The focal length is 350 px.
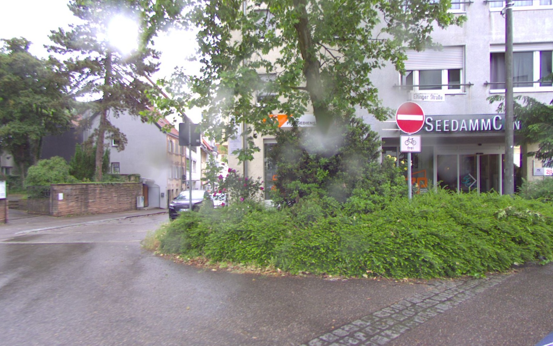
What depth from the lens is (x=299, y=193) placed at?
7620 millimetres

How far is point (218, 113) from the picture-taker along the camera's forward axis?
32.9 feet

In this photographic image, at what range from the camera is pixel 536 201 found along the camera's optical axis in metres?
7.35

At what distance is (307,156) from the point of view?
778cm

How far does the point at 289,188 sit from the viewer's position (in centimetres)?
772

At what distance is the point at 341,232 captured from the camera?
6096mm

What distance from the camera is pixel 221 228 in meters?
7.02

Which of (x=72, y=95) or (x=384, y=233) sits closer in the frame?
(x=384, y=233)

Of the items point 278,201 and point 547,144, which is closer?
point 278,201

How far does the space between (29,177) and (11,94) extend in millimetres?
8784

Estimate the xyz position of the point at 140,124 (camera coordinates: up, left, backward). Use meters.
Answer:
(4.35, 12.75, -32.44)

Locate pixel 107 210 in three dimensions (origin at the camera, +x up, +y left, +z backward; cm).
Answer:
(-260, 1229, -2490)

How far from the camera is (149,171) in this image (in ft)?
106

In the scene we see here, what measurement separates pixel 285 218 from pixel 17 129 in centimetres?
2602

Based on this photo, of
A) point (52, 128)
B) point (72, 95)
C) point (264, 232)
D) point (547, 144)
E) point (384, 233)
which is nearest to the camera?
point (384, 233)

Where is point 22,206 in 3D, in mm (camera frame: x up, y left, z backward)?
(-1955, 15412, -20459)

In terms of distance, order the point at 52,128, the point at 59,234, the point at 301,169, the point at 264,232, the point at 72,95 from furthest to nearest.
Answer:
the point at 52,128, the point at 72,95, the point at 59,234, the point at 301,169, the point at 264,232

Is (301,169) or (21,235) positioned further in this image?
(21,235)

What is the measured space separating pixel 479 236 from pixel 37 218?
20233mm

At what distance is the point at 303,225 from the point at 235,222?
140 centimetres

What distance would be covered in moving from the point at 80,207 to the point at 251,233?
63.7 feet

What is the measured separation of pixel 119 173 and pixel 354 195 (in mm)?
27107

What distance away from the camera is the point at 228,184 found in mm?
9145
